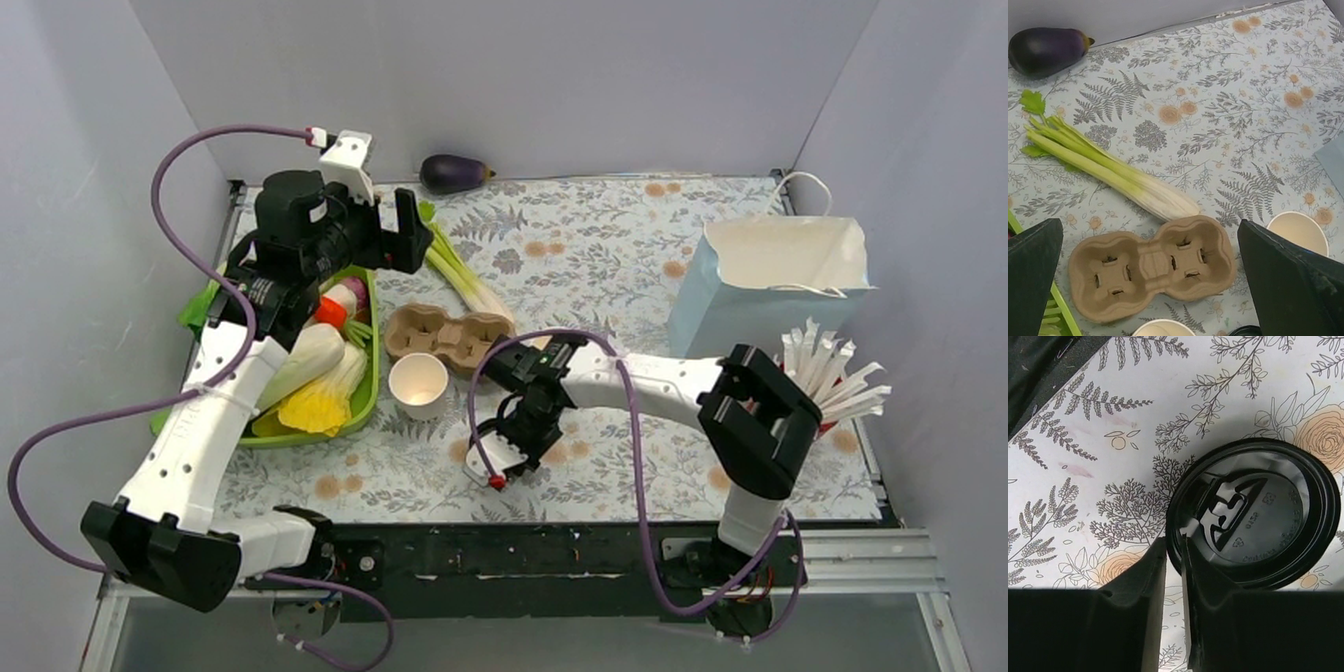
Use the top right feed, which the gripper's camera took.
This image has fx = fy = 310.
- Tell me the actual length of the eggplant at pixel column 1045, row 50. In metres, please. Number only.
= 0.130
- Check whether the width of the eggplant at pixel column 1045, row 50 is under 0.17 m. Write 1 for yes and 0 for no.
= 1
- For the cardboard cup carrier at pixel column 1151, row 269 and the eggplant at pixel column 1045, row 50, whose distance to the camera is larger?
= eggplant
